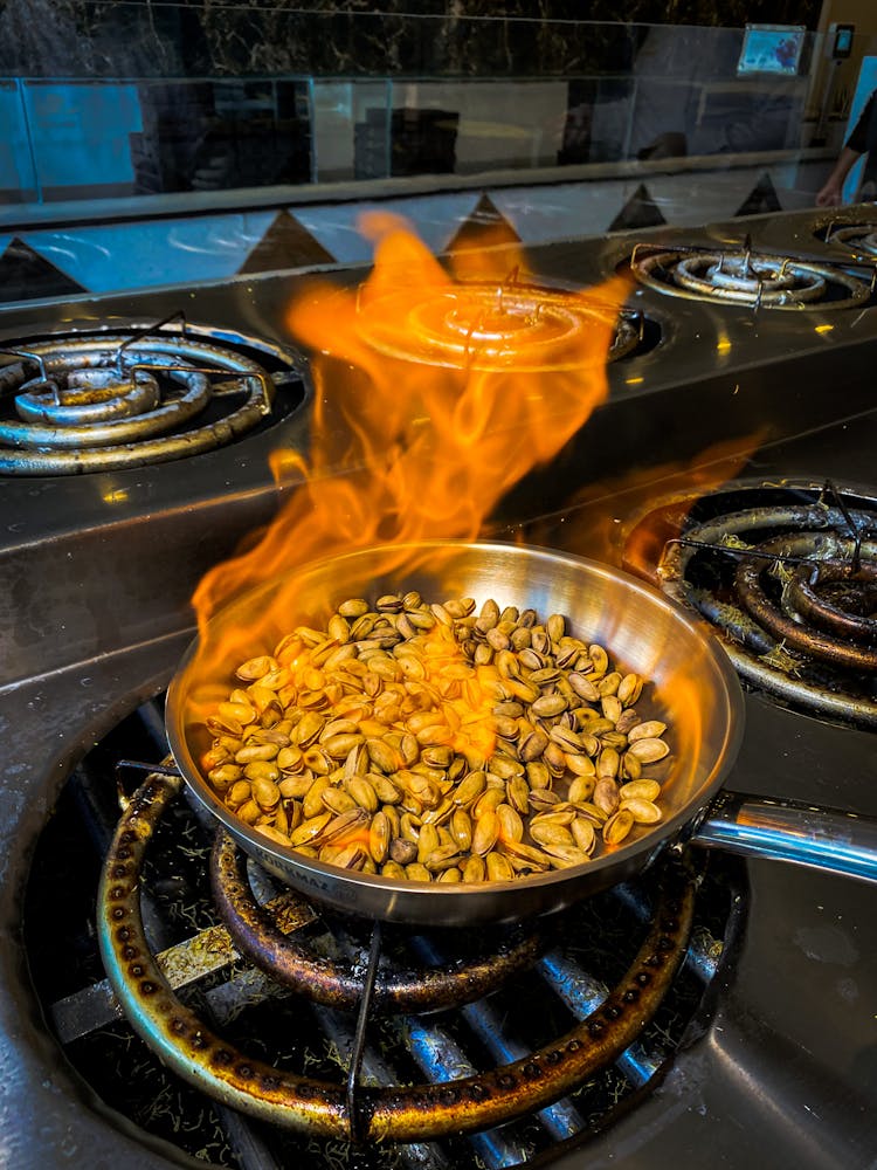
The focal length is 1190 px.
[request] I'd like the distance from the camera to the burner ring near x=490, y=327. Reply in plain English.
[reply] The camera sees the burner ring near x=490, y=327 at a depth of 902 mm.
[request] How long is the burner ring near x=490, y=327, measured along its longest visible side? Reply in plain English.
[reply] Measured along its longest side, the burner ring near x=490, y=327 is about 210 mm.
